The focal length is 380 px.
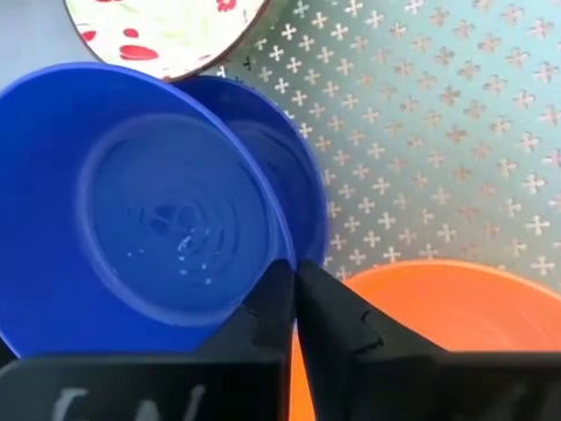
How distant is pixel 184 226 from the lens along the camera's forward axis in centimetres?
14.9

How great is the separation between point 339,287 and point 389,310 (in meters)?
0.097

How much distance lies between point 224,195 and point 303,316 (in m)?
0.069

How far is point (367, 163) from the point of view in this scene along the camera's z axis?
0.169 metres

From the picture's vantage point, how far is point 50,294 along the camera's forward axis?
0.471 feet

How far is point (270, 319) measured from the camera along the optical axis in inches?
2.71

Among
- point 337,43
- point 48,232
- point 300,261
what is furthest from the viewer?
point 337,43

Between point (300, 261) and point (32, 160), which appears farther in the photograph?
point (32, 160)

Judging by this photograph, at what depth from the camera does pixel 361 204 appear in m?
0.173

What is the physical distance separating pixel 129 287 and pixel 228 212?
5.7cm

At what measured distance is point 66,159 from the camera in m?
0.143

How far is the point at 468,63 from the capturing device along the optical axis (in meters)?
0.149

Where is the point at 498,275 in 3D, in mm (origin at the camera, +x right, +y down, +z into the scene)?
(83, 25, 148)

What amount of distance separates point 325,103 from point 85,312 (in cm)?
13.7

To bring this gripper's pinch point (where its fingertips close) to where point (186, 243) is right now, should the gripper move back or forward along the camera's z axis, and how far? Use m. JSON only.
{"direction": "forward", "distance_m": 0.041}

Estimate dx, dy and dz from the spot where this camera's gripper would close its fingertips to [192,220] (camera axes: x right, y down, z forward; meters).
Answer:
(-0.039, -0.016, 0.039)

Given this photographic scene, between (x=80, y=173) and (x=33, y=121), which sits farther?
(x=80, y=173)

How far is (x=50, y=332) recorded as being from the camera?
0.451 ft

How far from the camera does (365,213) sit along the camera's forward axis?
0.565ft

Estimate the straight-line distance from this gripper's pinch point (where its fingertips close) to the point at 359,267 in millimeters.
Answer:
74

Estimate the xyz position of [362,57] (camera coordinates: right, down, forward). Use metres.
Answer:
(0.035, -0.066, 0.165)

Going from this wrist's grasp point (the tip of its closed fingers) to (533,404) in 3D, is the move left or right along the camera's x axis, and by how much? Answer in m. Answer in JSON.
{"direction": "right", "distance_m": 0.020}

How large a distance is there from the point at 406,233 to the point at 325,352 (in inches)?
4.14

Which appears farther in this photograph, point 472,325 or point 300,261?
point 472,325

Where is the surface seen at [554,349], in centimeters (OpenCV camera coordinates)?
(10.2, 5.2, 14.5)

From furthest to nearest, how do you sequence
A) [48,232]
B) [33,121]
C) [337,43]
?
1. [337,43]
2. [48,232]
3. [33,121]

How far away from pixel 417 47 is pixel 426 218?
2.73 inches
